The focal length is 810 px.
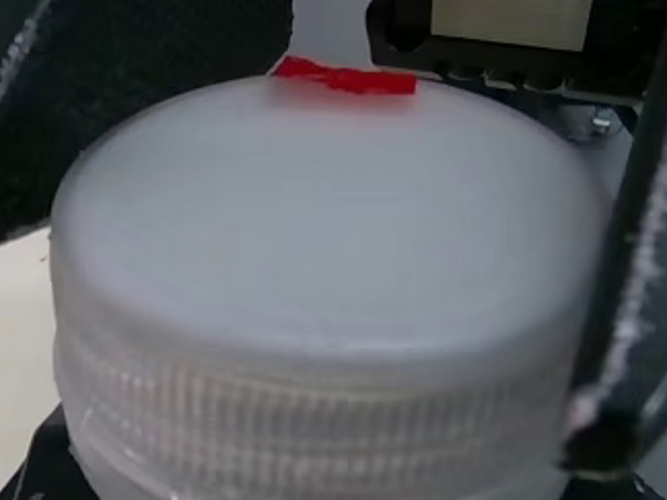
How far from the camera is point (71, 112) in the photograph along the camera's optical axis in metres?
0.062

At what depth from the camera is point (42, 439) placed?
0.220 ft

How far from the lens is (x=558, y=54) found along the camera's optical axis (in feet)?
0.344

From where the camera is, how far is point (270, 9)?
0.087m

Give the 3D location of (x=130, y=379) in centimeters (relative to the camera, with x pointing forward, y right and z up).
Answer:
(5.1, -1.3, -0.8)

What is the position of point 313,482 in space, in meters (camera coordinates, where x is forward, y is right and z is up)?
(0.049, -0.001, -0.014)

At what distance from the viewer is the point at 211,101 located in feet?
0.203

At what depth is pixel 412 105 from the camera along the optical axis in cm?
6.4

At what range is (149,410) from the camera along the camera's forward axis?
0.165 feet

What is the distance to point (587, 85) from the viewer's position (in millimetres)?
103

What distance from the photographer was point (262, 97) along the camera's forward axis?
0.063 m

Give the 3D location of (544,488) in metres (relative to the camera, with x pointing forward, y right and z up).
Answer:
(0.057, 0.014, -0.016)
